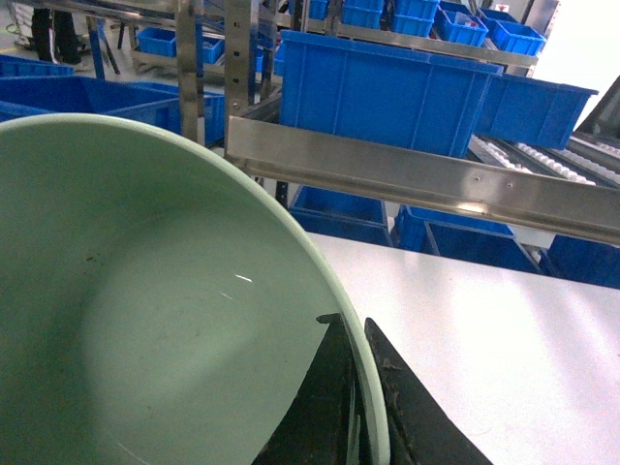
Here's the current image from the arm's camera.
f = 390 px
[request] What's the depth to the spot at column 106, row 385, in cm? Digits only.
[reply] 11.4
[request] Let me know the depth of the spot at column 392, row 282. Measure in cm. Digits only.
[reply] 67.4
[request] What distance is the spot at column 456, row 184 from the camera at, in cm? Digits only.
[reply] 68.6
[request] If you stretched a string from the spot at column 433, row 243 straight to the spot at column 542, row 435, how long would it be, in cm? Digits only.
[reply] 83.5
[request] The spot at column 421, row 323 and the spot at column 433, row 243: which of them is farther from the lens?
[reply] spot at column 433, row 243
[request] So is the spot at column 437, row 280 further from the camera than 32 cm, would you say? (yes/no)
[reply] yes
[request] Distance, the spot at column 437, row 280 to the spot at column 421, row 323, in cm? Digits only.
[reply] 12.0
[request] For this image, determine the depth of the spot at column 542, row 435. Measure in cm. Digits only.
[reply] 47.0
